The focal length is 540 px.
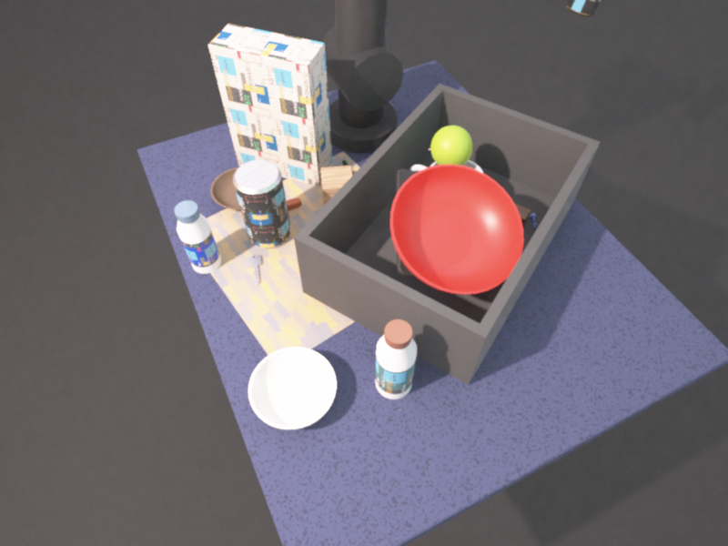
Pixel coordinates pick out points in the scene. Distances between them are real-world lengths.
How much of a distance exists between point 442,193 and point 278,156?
0.958ft

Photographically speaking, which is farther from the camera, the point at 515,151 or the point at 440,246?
the point at 515,151

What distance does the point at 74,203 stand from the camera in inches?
71.81

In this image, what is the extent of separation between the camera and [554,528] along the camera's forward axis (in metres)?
1.218

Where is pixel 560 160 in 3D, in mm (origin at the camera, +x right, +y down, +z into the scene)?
(296, -170, 810)

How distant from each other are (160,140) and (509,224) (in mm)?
1677

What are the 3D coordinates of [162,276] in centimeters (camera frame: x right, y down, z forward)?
(-61.8, 1.0, 164.1)

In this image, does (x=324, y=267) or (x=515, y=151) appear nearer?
(x=324, y=267)

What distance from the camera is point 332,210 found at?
69.2 cm

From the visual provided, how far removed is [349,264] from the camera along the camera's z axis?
0.638 meters

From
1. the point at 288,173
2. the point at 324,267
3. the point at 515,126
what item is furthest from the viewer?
the point at 288,173

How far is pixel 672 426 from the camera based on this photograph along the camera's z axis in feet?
4.451

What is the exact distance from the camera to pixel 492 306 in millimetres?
602

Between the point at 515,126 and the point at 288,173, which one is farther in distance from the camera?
the point at 288,173

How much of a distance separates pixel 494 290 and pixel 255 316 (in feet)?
1.103

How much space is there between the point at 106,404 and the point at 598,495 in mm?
1242

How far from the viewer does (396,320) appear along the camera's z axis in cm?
58.4

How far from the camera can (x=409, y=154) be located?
32.98 inches

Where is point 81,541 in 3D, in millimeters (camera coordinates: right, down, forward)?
(-636, 605, 1205)

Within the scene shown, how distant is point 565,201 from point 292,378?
0.420 meters

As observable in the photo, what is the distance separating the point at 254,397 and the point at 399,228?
0.903 feet

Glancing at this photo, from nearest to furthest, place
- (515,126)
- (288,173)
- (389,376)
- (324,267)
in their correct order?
(389,376), (324,267), (515,126), (288,173)

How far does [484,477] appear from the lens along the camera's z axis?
24.01 inches
